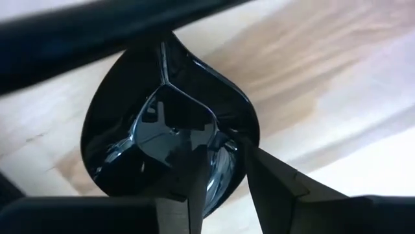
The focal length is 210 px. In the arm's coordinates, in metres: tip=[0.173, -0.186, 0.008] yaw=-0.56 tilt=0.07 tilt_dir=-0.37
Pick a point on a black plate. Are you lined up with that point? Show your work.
Black plate: at (162, 123)
Where the gripper would land: (227, 153)
Error right in the picture ≈ -0.033 m
Error up in the picture ≈ 0.017 m
Picture right, in the arm's axes = (cos(yaw), sin(yaw)) = (cos(-0.56), sin(-0.56)) = (0.847, -0.531)
Picture up, in the arm's axes = (-sin(yaw), cos(yaw)) = (0.531, 0.847)
Move = error right × picture right + error up × picture up = -0.033 × (0.847, -0.531) + 0.017 × (0.531, 0.847) = (-0.019, 0.032) m
New position = tip + move = (0.173, -0.186) + (-0.019, 0.032) = (0.154, -0.154) m
Length of the move = √((-0.019)² + 0.032²) = 0.037 m
Lined up (within 0.02 m)? 0.037 ≥ 0.02, so no
